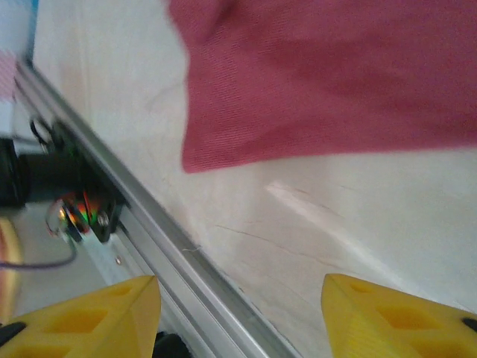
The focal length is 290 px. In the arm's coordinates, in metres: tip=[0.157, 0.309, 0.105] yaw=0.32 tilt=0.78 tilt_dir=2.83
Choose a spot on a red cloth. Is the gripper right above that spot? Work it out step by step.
Red cloth: at (303, 77)
Spot straight below the gripper: (343, 236)
Gap right in the picture ~ -0.021 m
Gap up in the picture ~ 0.092 m
Picture right, in the arm's axes = (cos(yaw), sin(yaw)) = (cos(0.32), sin(0.32)) = (0.949, 0.315)
Picture up, in the arm's axes = (-sin(yaw), cos(yaw)) = (-0.315, 0.949)
Move = gap right * picture right + gap up * picture up = -0.021 * (0.949, 0.315) + 0.092 * (-0.315, 0.949) = (-0.049, 0.081) m
New position = tip + move = (0.157, 0.309) + (-0.049, 0.081) = (0.108, 0.390) m
Distance to move = sqrt((-0.049)**2 + 0.081**2) = 0.095 m
Lined up (within 0.02 m)? 0.095 >= 0.02, so no
